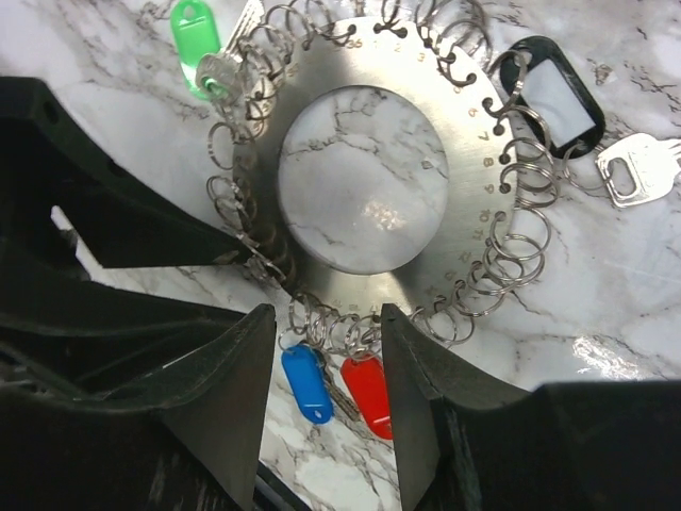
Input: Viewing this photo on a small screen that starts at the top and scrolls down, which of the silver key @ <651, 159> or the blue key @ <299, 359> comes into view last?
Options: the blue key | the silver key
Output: the blue key
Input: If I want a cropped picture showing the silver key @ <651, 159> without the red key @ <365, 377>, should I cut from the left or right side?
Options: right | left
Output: left
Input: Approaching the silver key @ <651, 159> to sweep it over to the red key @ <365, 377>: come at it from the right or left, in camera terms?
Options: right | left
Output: right
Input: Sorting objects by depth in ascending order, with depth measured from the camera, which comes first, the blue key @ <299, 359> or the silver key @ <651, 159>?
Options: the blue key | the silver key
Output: the silver key
